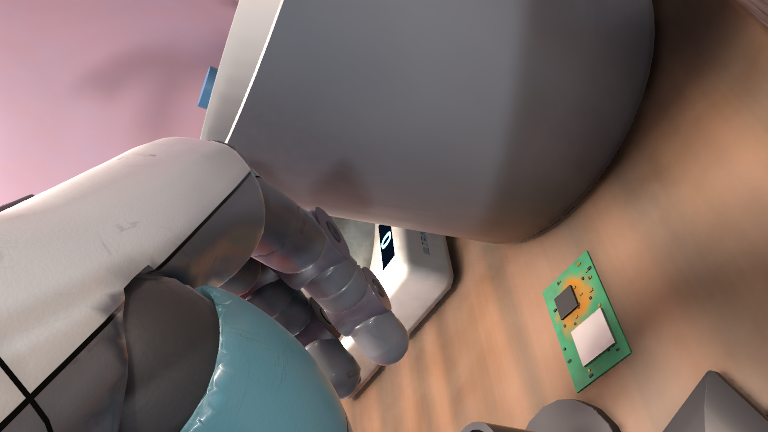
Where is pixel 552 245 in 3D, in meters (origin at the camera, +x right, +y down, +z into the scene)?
(0.086, 0.015, 0.308)

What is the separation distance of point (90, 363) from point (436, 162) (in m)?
0.193

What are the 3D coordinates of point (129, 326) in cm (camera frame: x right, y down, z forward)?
(-3.7, 1.6, 8.8)

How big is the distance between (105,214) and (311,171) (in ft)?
0.509

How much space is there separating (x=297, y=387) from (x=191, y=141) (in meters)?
0.072

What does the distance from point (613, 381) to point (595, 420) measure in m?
0.018

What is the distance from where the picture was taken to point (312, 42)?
8.25 inches

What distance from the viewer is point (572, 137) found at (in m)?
0.268

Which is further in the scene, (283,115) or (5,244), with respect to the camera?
(283,115)

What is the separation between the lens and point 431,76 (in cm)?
23.1

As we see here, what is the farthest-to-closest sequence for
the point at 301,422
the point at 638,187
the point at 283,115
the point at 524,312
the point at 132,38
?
1. the point at 132,38
2. the point at 524,312
3. the point at 638,187
4. the point at 283,115
5. the point at 301,422

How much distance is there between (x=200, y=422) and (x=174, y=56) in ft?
2.957

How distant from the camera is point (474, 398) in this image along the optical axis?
13.03 inches

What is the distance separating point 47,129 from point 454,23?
0.622 meters

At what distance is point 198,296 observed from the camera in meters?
0.100

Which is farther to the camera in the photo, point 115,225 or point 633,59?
point 633,59

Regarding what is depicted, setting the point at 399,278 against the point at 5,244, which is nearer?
the point at 5,244

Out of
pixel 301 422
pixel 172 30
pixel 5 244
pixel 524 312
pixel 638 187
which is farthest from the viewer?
pixel 172 30

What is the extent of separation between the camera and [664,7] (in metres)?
0.283

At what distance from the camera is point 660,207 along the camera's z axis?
0.252 meters

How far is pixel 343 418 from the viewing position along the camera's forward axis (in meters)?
0.113

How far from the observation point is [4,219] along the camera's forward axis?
0.085 metres

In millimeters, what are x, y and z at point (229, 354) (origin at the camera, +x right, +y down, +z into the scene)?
(-24, 22, 95)
